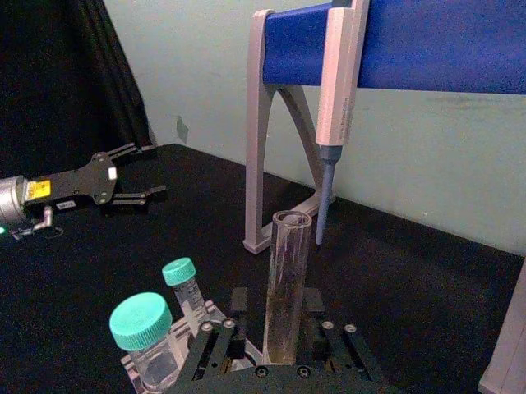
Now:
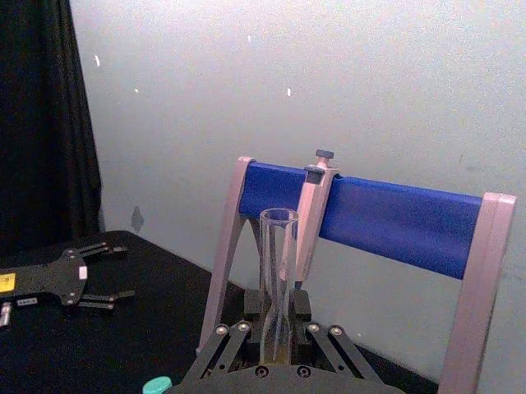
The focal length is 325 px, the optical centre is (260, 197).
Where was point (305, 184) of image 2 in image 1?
[331, 11]
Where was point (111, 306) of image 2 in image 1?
[143, 202]
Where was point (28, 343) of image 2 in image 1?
[94, 247]
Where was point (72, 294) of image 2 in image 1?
[104, 193]
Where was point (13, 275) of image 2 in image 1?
[48, 181]
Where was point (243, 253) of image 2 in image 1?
[288, 143]
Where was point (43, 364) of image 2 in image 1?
[108, 263]
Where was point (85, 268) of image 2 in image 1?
[113, 169]
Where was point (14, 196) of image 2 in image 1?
[67, 124]
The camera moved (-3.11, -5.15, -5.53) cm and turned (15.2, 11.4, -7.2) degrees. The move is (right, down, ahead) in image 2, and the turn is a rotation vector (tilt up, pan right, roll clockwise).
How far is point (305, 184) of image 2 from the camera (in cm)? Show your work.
Same point in image 1: (331, 11)
Lens distortion: small
Corrected for the turn = (331, 11) rotated by (-15.2, -11.4, 7.2) degrees = (276, 121)
Parallax in y = 121 - 184 = -63 px
Pixels from centre = 121 - 197 = -76 px
Depth = (focal length * move down - pixels from centre * move ahead) / parallax = (325 * (-5.15) - (-76) * (-5.53)) / (-63) = (-1673.75 - 420.28) / (-63) = -2094.03 / (-63) = 33.2 cm
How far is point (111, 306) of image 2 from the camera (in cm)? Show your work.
Same point in image 1: (143, 202)
Lens distortion: small
Corrected for the turn = (143, 202) rotated by (-15.2, -11.4, 7.2) degrees = (51, 274)
Parallax in x = 51 - 111 = -60 px
Pixels from centre = 51 - 260 = -209 px
Depth = (focal length * move right - pixels from centre * move ahead) / parallax = (325 * (-3.11) - (-209) * (-5.53)) / (-60) = (-1010.75 - 1155.77) / (-60) = -2166.52 / (-60) = 36.1 cm
